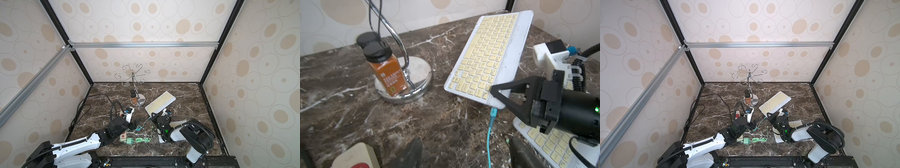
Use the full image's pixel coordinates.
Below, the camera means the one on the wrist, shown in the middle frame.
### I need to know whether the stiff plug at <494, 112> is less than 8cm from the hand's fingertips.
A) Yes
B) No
B

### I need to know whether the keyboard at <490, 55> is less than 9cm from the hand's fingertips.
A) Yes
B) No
B

